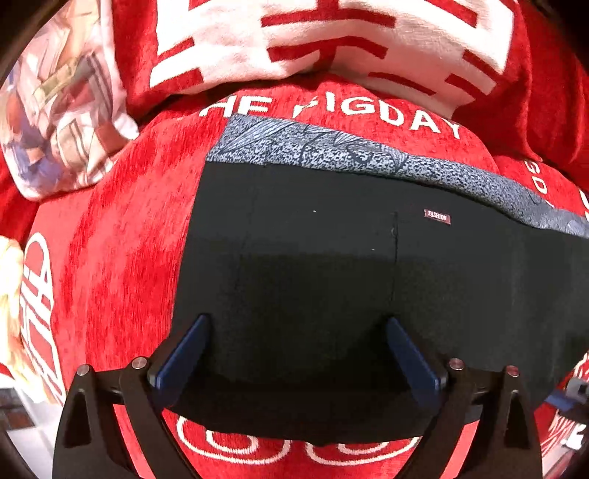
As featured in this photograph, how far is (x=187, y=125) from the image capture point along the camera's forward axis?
0.159m

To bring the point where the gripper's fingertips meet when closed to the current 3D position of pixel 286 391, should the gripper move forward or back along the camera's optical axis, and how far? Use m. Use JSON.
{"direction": "back", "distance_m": 0.024}

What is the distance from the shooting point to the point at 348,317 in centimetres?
11.5

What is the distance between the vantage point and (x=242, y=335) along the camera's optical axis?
0.113 m

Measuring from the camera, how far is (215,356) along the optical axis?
11.1cm

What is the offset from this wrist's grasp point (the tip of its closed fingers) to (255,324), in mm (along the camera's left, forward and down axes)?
(21, -16, 4)

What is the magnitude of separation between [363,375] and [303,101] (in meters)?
0.205

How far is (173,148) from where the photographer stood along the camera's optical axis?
156 mm

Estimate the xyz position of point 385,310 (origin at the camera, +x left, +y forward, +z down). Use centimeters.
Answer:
(-4.9, 11.5, 3.3)

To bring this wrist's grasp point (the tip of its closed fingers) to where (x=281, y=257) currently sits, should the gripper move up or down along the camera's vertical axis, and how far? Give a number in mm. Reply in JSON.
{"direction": "up", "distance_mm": 31}

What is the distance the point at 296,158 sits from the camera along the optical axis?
0.438 feet

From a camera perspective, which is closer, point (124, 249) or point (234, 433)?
point (234, 433)

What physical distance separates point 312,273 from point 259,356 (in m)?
0.053

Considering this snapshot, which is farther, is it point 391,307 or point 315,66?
point 315,66

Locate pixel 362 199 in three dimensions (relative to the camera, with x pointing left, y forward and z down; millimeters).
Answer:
(-39, 129, -30)

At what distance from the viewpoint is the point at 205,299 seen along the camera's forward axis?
0.118 m

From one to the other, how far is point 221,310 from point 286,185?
8.0 cm

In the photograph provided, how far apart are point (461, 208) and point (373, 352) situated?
116mm

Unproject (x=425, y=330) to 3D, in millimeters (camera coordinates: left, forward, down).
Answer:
(-76, 113, 47)

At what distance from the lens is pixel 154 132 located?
15.9 cm

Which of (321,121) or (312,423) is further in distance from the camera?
(321,121)

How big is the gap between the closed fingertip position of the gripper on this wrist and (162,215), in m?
0.114

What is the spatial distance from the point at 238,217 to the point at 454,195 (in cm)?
14.9

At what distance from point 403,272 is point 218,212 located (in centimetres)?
11.3

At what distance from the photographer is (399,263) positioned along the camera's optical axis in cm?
12.1
